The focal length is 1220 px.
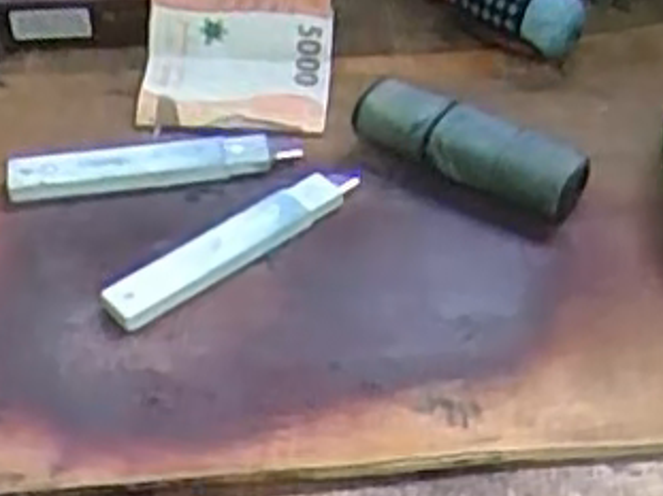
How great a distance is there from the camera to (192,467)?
1.107ft

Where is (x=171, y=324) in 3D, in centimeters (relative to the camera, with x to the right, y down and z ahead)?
(-4.7, 2.3, 37.1)

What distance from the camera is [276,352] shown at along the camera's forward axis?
36.6cm

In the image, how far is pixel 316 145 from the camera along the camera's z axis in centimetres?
42.6

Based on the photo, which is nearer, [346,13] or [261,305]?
[261,305]

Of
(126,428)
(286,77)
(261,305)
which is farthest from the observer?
(286,77)

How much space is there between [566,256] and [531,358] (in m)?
0.047

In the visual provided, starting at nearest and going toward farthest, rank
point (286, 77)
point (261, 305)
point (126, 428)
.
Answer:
point (126, 428) < point (261, 305) < point (286, 77)

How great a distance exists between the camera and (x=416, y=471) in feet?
1.113

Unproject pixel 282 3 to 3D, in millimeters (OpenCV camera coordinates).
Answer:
(-18, -90, 452)

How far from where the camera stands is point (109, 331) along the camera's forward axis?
0.370 meters

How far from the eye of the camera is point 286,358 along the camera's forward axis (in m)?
0.364

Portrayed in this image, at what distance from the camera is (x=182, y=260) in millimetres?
379

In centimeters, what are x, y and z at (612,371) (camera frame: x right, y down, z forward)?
(8.4, 3.7, 36.0)

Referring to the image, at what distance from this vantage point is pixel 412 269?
1.292 ft

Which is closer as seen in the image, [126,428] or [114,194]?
[126,428]

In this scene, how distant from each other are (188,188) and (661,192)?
15.9cm

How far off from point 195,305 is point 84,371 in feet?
0.124

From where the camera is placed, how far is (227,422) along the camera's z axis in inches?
13.66

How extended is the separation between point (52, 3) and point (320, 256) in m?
0.140

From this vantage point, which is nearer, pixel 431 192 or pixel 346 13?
pixel 431 192

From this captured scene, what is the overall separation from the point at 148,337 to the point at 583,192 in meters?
0.150

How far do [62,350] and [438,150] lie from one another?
0.450 ft
